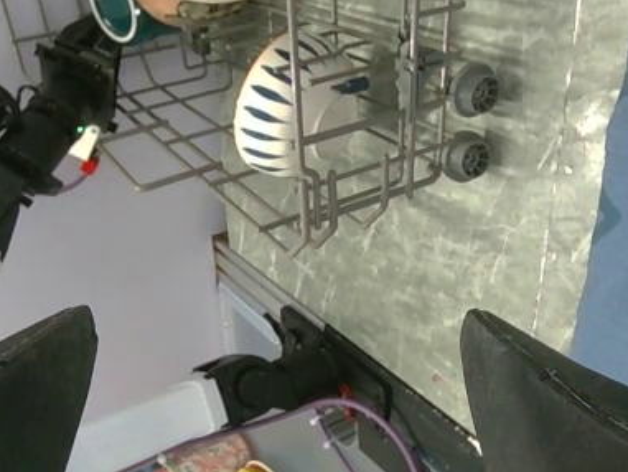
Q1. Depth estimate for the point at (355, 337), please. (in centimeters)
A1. Roughly 68.2 cm

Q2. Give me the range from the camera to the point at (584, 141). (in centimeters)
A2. Roughly 39.5 cm

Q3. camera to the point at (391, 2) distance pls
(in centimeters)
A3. Roughly 50.4 cm

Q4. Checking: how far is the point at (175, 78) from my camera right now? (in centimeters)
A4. Roughly 78.9 cm

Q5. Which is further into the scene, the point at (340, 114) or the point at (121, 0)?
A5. The point at (121, 0)

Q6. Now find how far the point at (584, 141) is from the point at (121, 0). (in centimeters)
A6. Roughly 42.4 cm

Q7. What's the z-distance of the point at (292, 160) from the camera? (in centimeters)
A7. Roughly 43.6 cm

